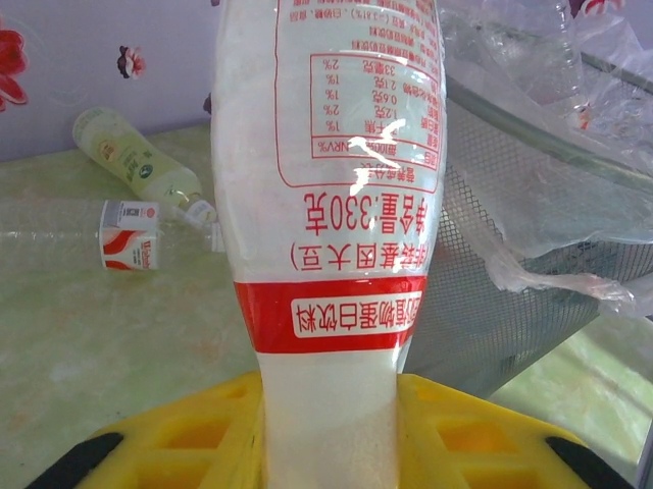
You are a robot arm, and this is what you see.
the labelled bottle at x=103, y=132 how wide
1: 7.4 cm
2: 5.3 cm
2
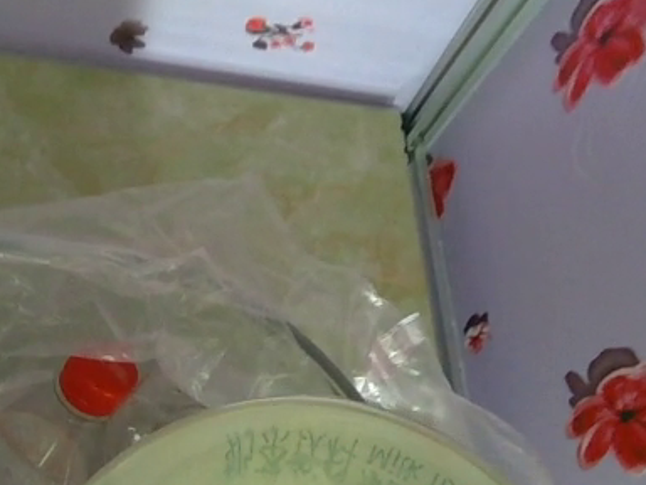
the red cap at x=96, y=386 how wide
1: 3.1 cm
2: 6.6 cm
1
